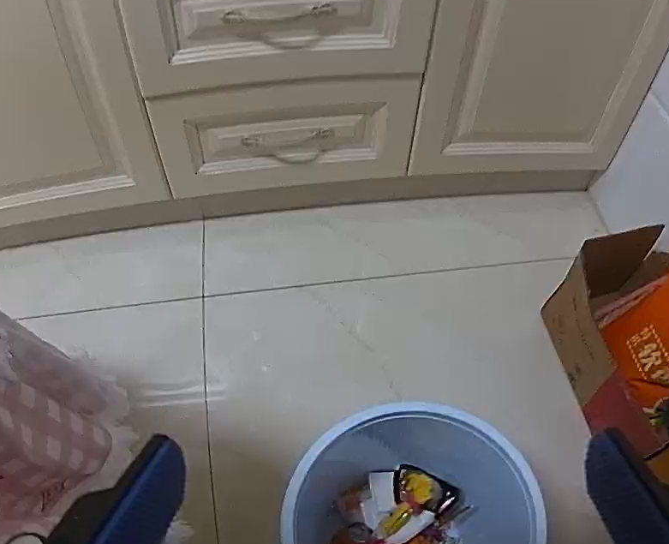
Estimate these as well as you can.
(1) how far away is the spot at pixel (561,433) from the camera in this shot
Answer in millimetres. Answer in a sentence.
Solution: In this image, the depth of the spot at pixel (561,433) is roughly 752 mm.
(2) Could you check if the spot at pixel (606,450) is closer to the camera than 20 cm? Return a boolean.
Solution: True
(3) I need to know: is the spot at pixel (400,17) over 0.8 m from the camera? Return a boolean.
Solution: False
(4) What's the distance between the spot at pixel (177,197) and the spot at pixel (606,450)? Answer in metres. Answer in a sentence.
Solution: A straight line from the spot at pixel (177,197) to the spot at pixel (606,450) would be 0.868 m long.
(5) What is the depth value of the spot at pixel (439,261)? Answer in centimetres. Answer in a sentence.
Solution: In this image, the depth of the spot at pixel (439,261) is roughly 92.9 cm.
